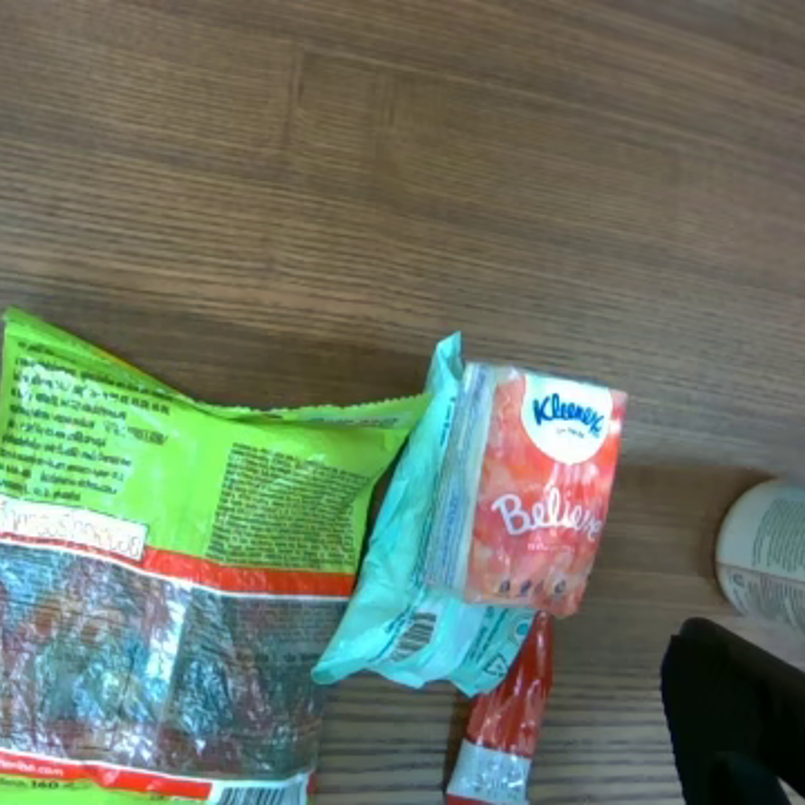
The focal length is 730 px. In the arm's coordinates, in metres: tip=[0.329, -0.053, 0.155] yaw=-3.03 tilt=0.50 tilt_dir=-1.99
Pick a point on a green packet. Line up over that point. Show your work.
Green packet: pixel (173, 510)
Going straight down, the gripper lands at: (185, 494)
Error right in the picture ≈ -0.004 m
Error up in the picture ≈ -0.005 m
Picture right, in the arm's axes = (cos(yaw), sin(yaw)) = (cos(-3.03), sin(-3.03)) = (-0.994, -0.111)
Picture up, in the arm's axes = (-sin(yaw), cos(yaw)) = (0.111, -0.994)
Move = error right × picture right + error up × picture up = -0.004 × (-0.994, -0.111) + (-0.005) × (0.111, -0.994) = (0.003, 0.005) m
Goal = tip + move = (0.329, -0.053) + (0.003, 0.005) = (0.332, -0.048) m
Length of the move = √(0.003² + 0.005²) = 0.006 m
Lined up before the move (within 0.02 m)? 0.006 < 0.02, so yes
